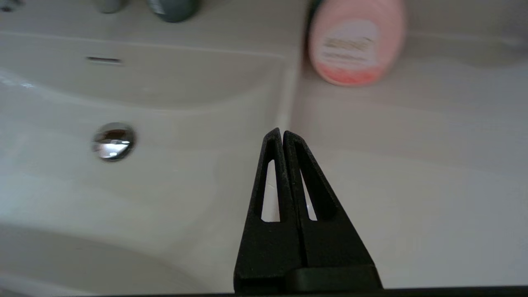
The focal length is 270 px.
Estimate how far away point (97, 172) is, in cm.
44.3
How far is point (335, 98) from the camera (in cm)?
37.6
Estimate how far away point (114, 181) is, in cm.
43.2
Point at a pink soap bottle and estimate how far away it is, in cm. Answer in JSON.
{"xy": [358, 26], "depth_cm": 28.4}
